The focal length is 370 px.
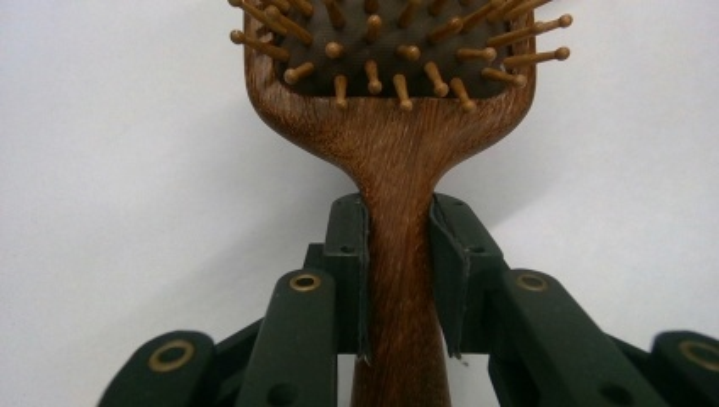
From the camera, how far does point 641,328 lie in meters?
0.123

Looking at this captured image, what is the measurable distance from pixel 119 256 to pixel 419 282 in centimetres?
12.4

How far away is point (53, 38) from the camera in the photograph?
20.5 cm

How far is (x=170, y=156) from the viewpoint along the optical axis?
0.165 metres

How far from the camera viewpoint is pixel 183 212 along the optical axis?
0.498ft

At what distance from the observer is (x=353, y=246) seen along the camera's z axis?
0.073m

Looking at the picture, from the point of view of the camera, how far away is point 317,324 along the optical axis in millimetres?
59

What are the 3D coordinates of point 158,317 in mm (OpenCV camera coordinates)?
(-73, 42, 133)

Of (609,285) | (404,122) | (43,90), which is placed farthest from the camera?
(43,90)

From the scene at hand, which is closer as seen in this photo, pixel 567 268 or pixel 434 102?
pixel 434 102

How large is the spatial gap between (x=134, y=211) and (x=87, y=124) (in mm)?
60

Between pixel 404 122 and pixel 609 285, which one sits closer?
pixel 404 122

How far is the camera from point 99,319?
0.134 m

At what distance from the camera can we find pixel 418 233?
86 millimetres

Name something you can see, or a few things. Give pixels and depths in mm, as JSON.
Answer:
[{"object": "wooden hairbrush", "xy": [399, 160], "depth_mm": 85}]

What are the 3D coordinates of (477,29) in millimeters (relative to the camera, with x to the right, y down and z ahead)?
(27, -40, 84)

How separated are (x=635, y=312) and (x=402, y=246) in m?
0.098

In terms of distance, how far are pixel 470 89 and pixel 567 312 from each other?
0.170 ft
